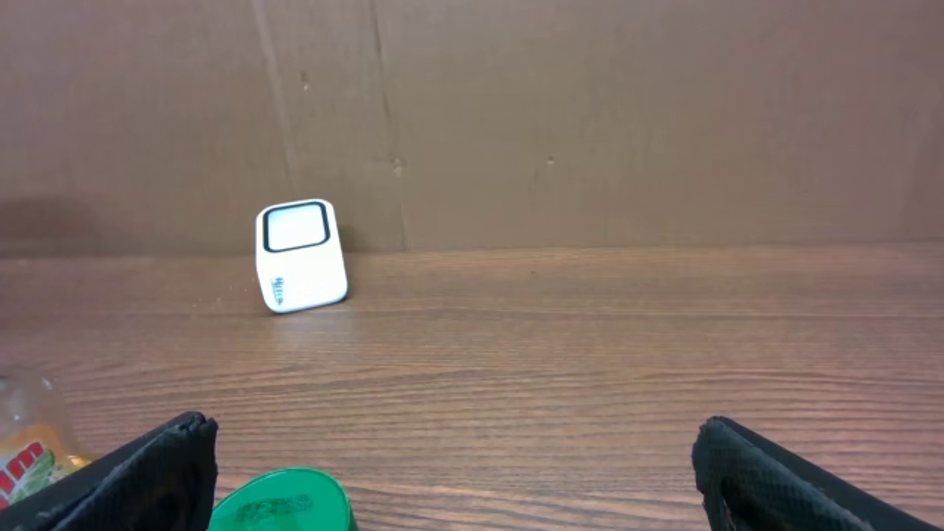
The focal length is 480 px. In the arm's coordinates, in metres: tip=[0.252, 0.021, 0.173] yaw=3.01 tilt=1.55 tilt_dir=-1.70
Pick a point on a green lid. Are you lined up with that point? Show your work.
Green lid: pixel (292, 500)
Where the gripper would land, going straight down: below the picture
Error right in the picture ≈ -0.084 m
Error up in the picture ≈ 0.071 m
Picture right, in the arm's axes = (cos(yaw), sin(yaw)) = (cos(3.01), sin(3.01)) = (-0.991, 0.131)
Picture up, in the arm's axes = (-sin(yaw), cos(yaw)) = (-0.131, -0.991)
Move = error right · picture right + error up · picture up = -0.084 · (-0.991, 0.131) + 0.071 · (-0.131, -0.991) = (0.074, -0.081) m
Target = tip + move = (0.252, 0.021) + (0.074, -0.081) = (0.326, -0.060) m
Distance to move = √(0.074² + (-0.081)²) = 0.110 m
Lined up (within 0.02 m)? 0.110 ≥ 0.02, so no
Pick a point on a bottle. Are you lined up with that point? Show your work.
Bottle: pixel (40, 456)
Where the gripper would land, going straight down: below the picture
Error right in the picture ≈ -0.212 m
Error up in the picture ≈ 0.092 m
Picture right, in the arm's axes = (cos(yaw), sin(yaw)) = (cos(3.01), sin(3.01)) = (-0.991, 0.131)
Picture up, in the arm's axes = (-sin(yaw), cos(yaw)) = (-0.131, -0.991)
Move = error right · picture right + error up · picture up = -0.212 · (-0.991, 0.131) + 0.092 · (-0.131, -0.991) = (0.198, -0.119) m
Target = tip + move = (0.252, 0.021) + (0.198, -0.119) = (0.450, -0.098) m
Distance to move = √(0.198² + (-0.119)²) = 0.231 m
Lined up (within 0.02 m)? 0.231 ≥ 0.02, so no
